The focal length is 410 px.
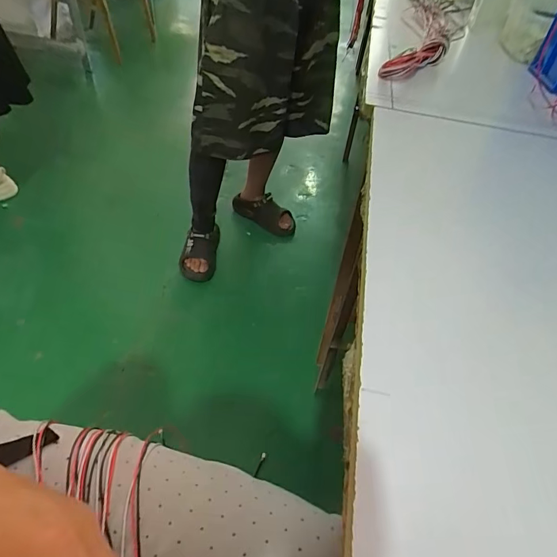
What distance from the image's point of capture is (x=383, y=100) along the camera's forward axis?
2.115 feet

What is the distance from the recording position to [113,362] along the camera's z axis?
4.050ft

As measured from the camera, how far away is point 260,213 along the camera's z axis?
163.0 centimetres

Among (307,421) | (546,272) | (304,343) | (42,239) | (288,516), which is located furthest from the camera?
(42,239)

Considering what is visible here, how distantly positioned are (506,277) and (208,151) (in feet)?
2.894

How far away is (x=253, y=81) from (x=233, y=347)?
768 mm

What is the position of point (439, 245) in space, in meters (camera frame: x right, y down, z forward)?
(0.350, -0.071, 0.884)

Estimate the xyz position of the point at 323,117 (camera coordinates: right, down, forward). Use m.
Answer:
(0.145, -0.525, 1.324)

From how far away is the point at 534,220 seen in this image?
78.6cm

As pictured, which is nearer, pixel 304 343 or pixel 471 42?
pixel 471 42

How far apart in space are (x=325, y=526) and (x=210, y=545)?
96mm

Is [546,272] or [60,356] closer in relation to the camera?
[546,272]

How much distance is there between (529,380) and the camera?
92.9 cm

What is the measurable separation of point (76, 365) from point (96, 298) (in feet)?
0.868

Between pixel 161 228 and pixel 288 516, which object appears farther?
pixel 161 228

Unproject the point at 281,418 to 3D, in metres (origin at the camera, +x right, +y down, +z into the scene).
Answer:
(0.009, 0.402, 1.167)

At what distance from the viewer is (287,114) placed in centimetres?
121.0

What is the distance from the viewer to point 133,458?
0.384m

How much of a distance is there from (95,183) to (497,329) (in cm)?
154.9

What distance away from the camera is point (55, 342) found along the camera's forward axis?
1.244 metres

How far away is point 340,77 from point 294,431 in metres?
2.163

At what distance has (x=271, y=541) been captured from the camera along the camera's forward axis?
1.071ft

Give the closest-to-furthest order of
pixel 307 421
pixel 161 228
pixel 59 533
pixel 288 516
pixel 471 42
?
pixel 59 533 → pixel 288 516 → pixel 471 42 → pixel 307 421 → pixel 161 228
